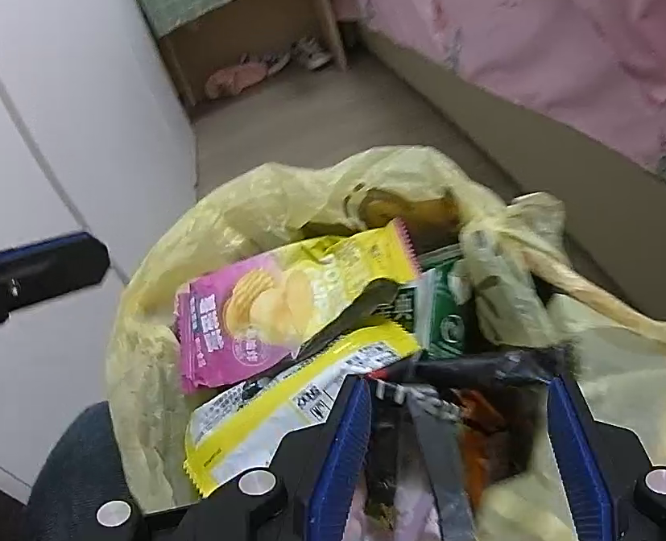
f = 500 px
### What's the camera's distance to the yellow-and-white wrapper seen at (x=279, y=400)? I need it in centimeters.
21.6 cm, roughly.

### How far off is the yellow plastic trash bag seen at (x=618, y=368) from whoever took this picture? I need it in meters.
It's about 0.166 m away.

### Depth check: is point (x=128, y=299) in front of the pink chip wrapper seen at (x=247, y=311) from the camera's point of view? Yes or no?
no

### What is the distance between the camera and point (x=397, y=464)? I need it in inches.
I'd estimate 7.4 in.

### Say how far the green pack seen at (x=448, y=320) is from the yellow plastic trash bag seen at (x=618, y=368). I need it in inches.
Straight line: 3.5 in.

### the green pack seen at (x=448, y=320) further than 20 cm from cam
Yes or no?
yes

